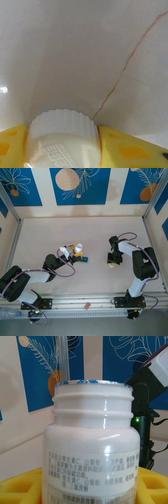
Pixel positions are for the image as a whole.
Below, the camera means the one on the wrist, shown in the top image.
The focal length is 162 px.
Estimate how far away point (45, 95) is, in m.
0.081
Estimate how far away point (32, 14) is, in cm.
6.2
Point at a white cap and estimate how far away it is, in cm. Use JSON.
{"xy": [64, 142], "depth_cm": 7.4}
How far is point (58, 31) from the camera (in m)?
0.064
